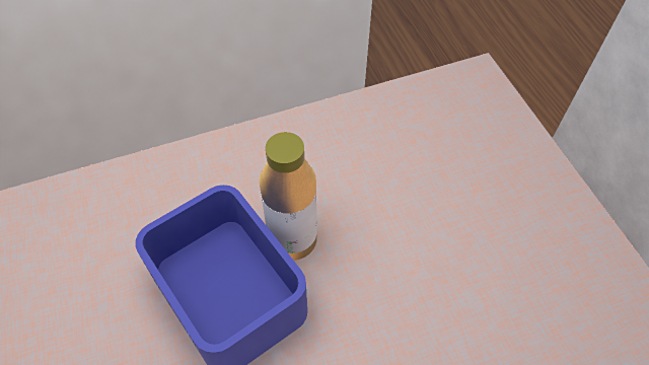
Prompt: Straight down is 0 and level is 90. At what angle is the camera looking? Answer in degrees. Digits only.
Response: 34

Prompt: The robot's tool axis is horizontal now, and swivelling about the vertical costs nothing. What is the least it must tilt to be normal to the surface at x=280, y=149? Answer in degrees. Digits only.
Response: 90

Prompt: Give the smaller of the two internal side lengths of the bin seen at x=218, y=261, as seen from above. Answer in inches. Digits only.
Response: 3.5

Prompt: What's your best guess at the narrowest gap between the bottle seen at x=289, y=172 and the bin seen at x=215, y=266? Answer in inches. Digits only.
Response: 0.2

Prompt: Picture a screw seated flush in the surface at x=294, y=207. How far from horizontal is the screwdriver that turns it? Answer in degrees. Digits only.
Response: 1

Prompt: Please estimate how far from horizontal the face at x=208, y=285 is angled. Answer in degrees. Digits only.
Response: 0

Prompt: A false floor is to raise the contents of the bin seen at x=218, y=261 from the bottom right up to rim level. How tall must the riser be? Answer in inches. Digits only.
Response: 2.2

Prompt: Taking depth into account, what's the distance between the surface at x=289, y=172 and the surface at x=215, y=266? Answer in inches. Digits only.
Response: 5.8

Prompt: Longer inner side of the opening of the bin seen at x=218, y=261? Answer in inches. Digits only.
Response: 4.8

